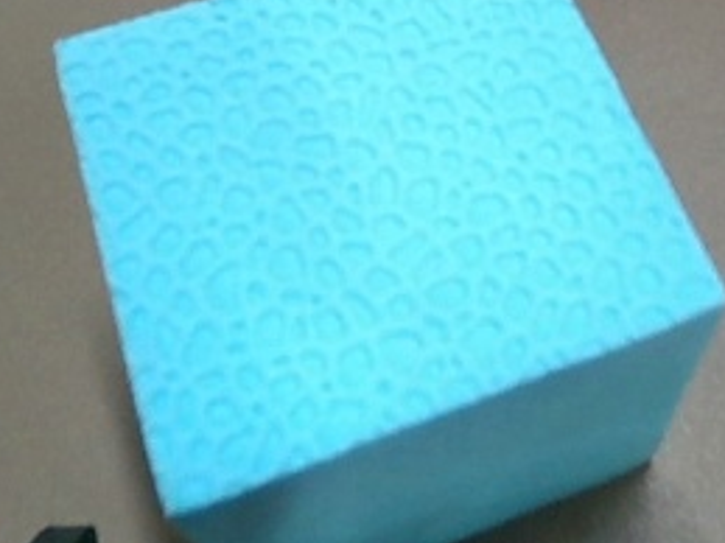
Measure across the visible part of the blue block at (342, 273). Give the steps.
Real span ≈ 6.0 cm
Edge pixels: (121, 340), (663, 178)
Apparent span = √((663 - 121)² + (340 - 178)²) = 566 px
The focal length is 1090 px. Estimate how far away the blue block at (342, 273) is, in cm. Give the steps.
Depth = focal length × real span / apparent span = 1090 × 6.0 / 566 = 11.6 cm
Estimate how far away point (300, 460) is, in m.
0.10
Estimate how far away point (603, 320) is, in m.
0.11
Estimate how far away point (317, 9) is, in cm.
13.0
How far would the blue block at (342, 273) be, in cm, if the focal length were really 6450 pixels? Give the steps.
Depth = focal length × real span / apparent span = 6450 × 6.0 / 566 = 68.4 cm
